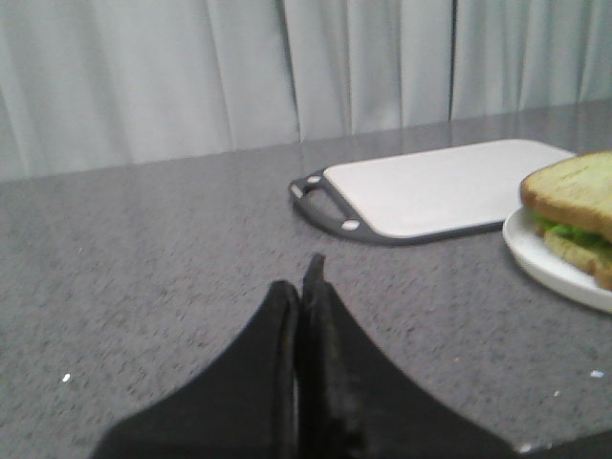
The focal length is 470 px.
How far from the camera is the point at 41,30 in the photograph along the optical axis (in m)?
0.665

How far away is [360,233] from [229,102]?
0.418 metres

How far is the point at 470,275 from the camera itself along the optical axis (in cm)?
36.0

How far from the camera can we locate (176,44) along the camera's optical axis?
0.711 metres

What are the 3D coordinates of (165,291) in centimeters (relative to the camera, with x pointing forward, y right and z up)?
(37.9, -11.3, -6.7)

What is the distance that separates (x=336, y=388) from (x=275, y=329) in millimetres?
23

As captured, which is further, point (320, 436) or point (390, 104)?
point (390, 104)

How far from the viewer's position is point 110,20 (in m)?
0.683

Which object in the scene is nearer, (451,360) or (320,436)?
(320,436)

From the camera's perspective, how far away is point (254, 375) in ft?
0.245

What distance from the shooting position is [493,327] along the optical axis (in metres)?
0.300

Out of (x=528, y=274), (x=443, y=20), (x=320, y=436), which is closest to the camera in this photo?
(x=320, y=436)

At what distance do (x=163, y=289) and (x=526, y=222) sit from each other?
313mm

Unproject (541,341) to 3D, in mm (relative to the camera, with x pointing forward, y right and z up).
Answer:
(284, 141, -80)

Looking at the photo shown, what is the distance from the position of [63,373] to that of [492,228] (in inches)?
13.99

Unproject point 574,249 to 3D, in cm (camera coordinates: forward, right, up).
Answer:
(34.6, 19.6, -3.0)

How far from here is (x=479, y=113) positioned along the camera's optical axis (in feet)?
2.866

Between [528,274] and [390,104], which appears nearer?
[528,274]

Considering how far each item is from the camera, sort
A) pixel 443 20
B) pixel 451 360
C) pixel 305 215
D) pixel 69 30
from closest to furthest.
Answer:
1. pixel 451 360
2. pixel 305 215
3. pixel 69 30
4. pixel 443 20

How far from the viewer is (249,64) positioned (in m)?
0.741

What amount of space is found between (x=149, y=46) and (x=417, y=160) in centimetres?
43.0

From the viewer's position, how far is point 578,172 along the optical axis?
0.378 metres

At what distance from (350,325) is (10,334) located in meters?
0.337
